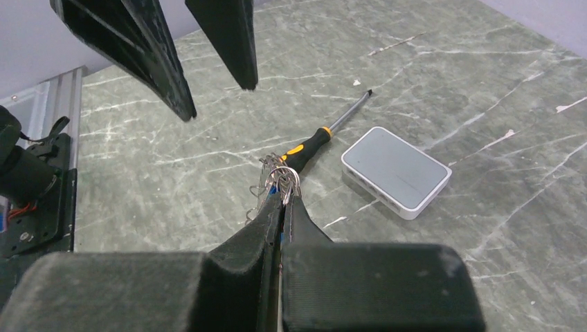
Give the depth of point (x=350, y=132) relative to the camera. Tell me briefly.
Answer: Close to 39.6 centimeters.
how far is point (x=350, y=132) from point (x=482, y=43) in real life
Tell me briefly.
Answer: 25.5 centimeters or so.
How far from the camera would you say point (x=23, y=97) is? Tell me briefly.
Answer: Looks like 57.9 centimeters.
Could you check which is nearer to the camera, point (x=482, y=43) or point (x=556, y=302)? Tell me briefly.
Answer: Point (x=556, y=302) is nearer the lens.
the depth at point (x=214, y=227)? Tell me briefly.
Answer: Looks like 35.3 centimeters.
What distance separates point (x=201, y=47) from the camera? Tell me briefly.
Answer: Around 57.5 centimeters.
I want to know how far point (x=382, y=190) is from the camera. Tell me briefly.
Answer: Its depth is about 31.6 centimeters.
